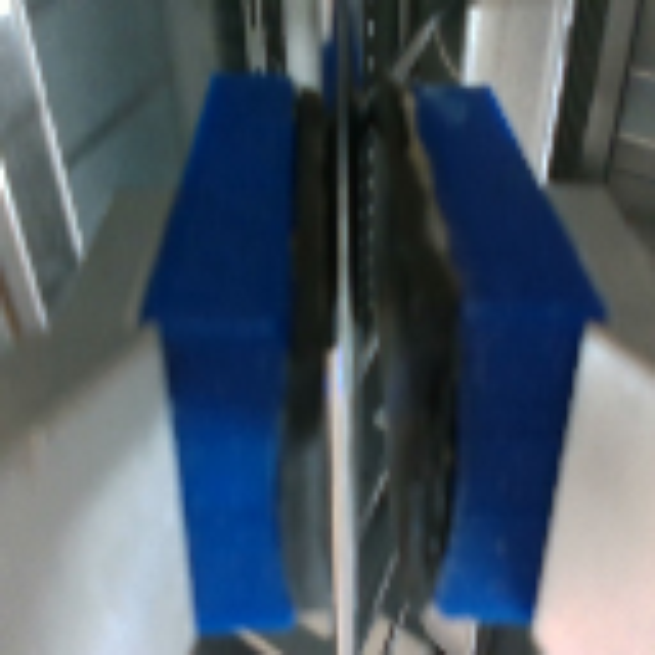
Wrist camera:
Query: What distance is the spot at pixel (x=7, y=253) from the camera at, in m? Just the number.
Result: 0.129
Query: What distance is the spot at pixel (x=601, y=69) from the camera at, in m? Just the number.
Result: 0.267
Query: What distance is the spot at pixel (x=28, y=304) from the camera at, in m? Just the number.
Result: 0.135
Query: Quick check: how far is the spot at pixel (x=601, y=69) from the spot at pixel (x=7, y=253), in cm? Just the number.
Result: 23.6
